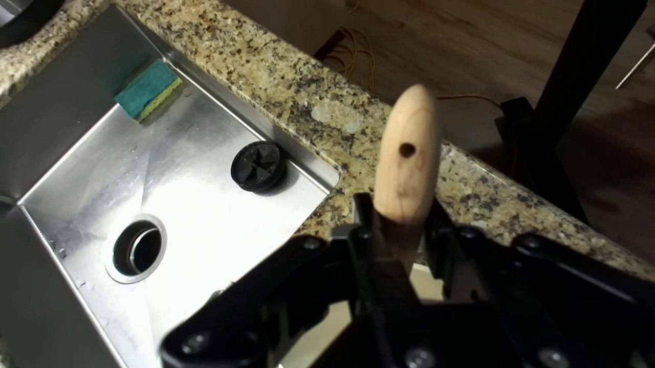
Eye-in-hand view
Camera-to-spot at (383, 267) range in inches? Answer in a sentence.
The estimated depth of the spot at (383, 267) from the camera is 4.1 inches.
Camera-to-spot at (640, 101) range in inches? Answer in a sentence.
The estimated depth of the spot at (640, 101) from the camera is 45.5 inches.
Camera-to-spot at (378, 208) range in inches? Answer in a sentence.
The estimated depth of the spot at (378, 208) from the camera is 6.0 inches.
